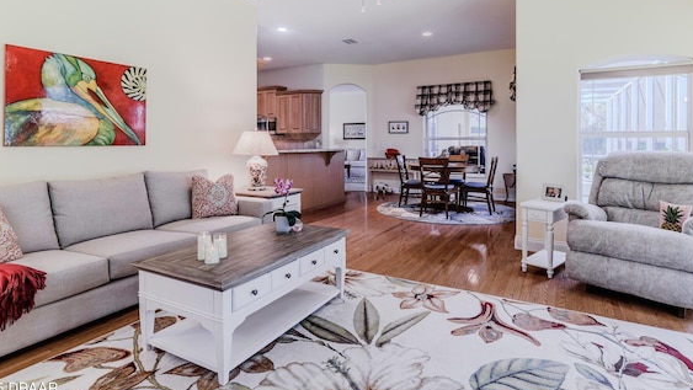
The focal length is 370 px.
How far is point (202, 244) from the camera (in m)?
2.070
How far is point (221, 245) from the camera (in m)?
2.109
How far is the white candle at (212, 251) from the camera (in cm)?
201.0
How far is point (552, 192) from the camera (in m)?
3.556
